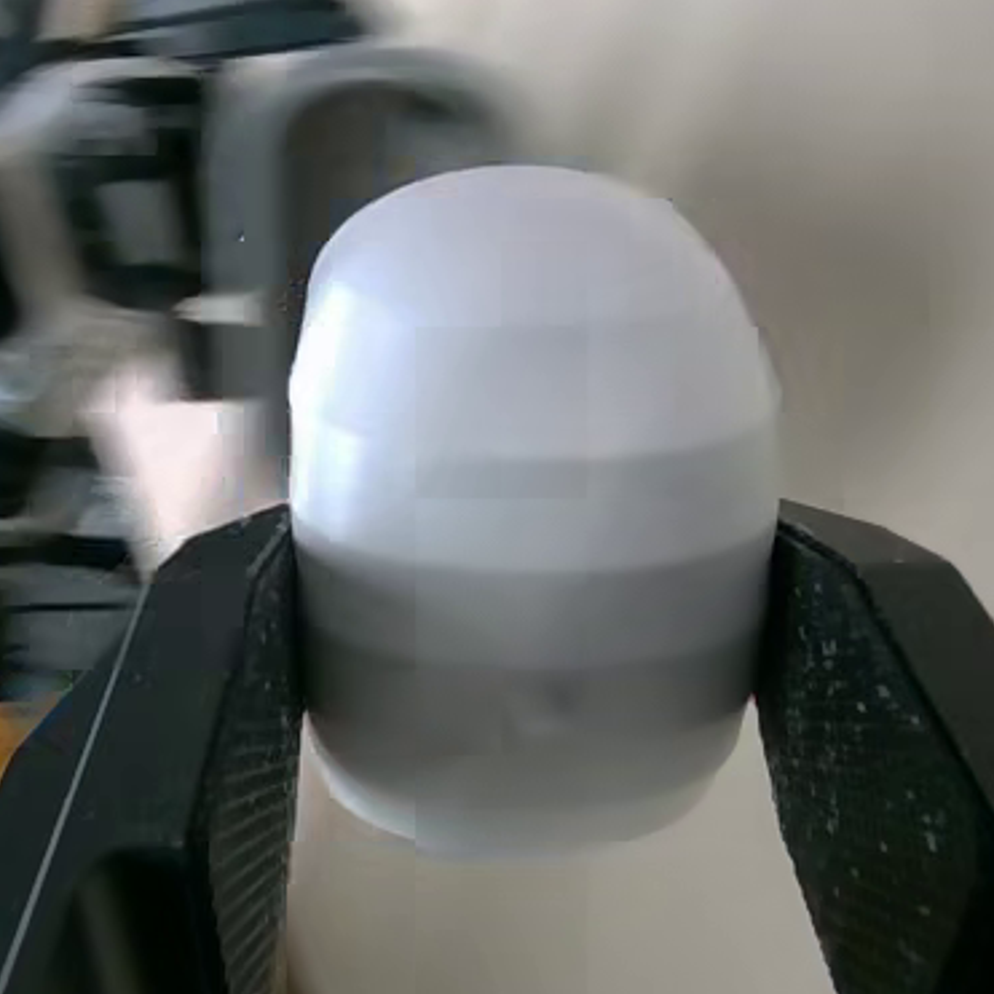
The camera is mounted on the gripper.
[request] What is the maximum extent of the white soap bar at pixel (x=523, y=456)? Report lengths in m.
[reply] Approximately 0.060m.
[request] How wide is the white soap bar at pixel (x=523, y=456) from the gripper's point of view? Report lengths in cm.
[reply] Approximately 4.0cm.
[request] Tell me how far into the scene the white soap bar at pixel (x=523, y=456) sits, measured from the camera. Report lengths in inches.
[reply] Approximately 3.1in.
